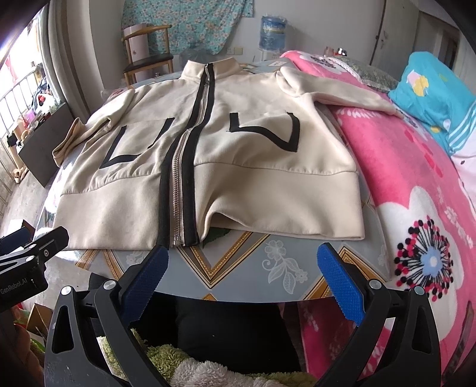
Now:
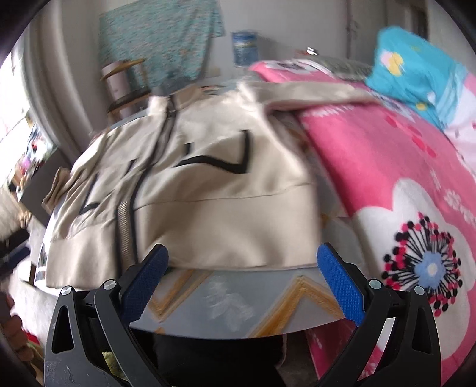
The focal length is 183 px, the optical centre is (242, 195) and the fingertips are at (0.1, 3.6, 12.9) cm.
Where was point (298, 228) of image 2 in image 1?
[347, 207]
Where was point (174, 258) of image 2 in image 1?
[234, 220]
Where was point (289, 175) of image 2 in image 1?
[338, 161]
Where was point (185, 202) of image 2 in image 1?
[243, 167]
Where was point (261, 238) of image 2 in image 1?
[316, 210]
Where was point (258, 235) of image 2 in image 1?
[313, 208]
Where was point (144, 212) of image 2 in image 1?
[205, 170]
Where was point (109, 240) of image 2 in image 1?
[154, 195]
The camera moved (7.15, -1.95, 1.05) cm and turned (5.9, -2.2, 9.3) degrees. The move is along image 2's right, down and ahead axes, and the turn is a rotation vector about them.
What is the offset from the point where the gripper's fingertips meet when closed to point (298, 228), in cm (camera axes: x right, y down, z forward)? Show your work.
Match in image 1: (347, 207)
Lens distortion: too large to triangulate
Depth by eye: about 16.3 cm
Right of the camera: about 5.2 cm
Down from the camera: about 3.0 cm
From the fingertips = (right, down, depth) - fingertips = (5.2, 3.0, 16.3) - (0.1, 3.6, 12.9) = (5.1, -0.6, 3.4) cm
Between the fingers? no
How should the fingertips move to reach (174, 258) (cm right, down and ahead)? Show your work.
Match in image 1: (234, 220)
Lens distortion: too large to triangulate
Depth by eye: about 16.6 cm
Right of the camera: about -6.8 cm
Down from the camera: about 6.3 cm
From the fingertips = (right, down, depth) - fingertips = (-6.8, 6.3, 16.6) - (0.1, 3.6, 12.9) = (-6.9, 2.7, 3.7) cm
Between the fingers? no
